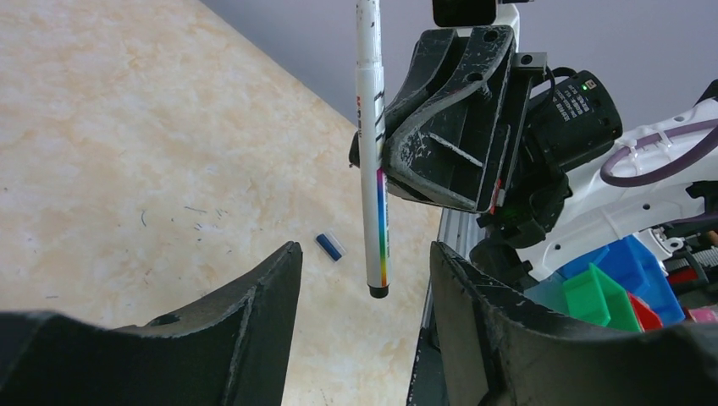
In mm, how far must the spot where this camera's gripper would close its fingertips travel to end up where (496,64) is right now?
118

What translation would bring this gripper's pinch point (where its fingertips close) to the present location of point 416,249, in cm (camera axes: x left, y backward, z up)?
(-8.5, -46.1, -5.9)

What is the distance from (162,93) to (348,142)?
307 millimetres

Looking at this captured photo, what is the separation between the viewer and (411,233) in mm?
629

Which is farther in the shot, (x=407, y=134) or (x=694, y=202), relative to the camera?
(x=694, y=202)

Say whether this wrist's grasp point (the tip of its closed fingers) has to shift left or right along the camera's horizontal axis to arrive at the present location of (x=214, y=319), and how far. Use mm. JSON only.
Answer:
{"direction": "left", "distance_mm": 30}

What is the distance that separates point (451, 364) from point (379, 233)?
0.06 meters

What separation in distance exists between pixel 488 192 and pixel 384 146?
8.1 cm

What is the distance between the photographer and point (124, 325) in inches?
12.37

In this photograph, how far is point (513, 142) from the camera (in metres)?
0.20

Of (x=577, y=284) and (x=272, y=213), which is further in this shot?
(x=577, y=284)

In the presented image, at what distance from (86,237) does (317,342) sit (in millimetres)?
253

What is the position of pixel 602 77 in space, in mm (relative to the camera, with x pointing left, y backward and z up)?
(-402, -613, 213)

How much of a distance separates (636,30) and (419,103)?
0.59 m

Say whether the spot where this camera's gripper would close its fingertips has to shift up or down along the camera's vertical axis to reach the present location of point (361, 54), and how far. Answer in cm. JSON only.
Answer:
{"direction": "up", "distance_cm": 6.8}

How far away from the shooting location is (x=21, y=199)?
1.061ft

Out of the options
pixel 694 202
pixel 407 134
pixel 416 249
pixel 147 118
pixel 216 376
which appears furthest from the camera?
pixel 416 249

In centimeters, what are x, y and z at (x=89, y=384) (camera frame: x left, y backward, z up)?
(3.1, -4.0, -2.0)

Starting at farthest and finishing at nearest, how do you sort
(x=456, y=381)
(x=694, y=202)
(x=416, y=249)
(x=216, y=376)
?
(x=416, y=249) > (x=694, y=202) > (x=456, y=381) > (x=216, y=376)

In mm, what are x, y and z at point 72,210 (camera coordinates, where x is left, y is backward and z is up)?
(277, -342, -7)

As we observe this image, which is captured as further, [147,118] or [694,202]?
[147,118]

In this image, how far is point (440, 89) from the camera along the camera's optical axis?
176 mm

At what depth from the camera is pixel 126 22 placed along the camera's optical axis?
1.706ft

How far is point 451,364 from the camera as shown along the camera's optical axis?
10.6cm

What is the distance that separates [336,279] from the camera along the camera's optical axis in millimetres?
478

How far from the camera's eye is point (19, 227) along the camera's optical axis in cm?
31.0

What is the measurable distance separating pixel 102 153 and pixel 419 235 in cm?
46.6
